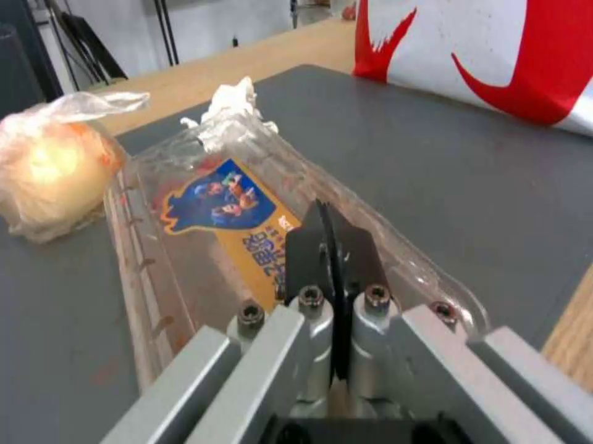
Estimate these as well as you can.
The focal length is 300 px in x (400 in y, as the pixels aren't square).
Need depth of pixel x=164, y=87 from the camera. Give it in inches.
19.2
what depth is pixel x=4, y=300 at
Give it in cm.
18.0
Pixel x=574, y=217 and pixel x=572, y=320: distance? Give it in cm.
7.0
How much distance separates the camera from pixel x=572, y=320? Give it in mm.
137
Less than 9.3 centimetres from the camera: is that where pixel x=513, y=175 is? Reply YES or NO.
NO
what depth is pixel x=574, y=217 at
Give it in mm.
180
